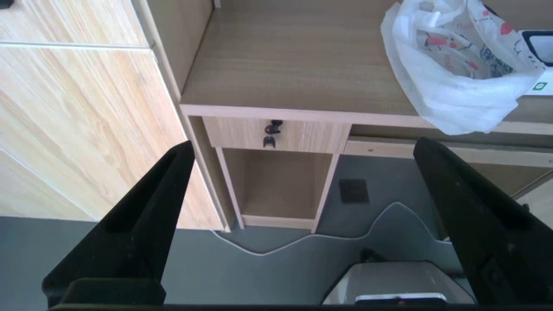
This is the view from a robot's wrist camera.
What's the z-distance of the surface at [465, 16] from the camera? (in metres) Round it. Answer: The surface at [465, 16] sits about 0.54 m away.
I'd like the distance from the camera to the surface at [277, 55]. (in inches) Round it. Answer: Looks like 22 in.
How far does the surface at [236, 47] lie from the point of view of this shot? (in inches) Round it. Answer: About 22 in from the camera.
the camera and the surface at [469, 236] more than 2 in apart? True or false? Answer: True.
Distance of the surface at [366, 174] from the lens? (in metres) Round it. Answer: 1.18 m, roughly.
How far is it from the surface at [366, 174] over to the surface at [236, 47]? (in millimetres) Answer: About 813 mm.
